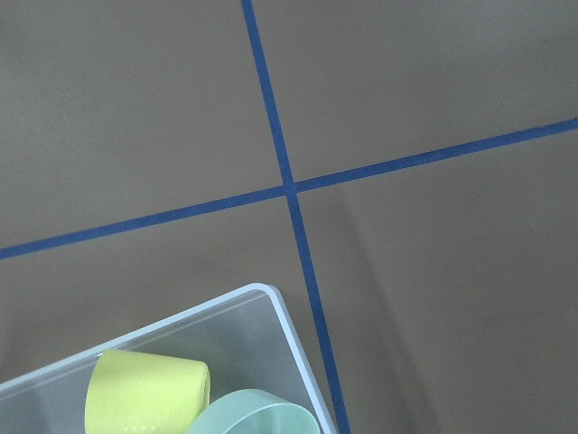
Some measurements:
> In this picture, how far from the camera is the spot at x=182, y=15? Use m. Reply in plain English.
The spot at x=182, y=15 appears at a camera distance of 0.402 metres.
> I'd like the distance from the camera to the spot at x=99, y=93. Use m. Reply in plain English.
The distance between the lens and the spot at x=99, y=93 is 0.402 metres.
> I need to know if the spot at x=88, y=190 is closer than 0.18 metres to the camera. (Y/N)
N.
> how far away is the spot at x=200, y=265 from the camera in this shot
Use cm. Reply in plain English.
The z-distance from the camera to the spot at x=200, y=265 is 38.6 centimetres.
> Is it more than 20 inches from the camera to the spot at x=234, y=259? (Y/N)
N.
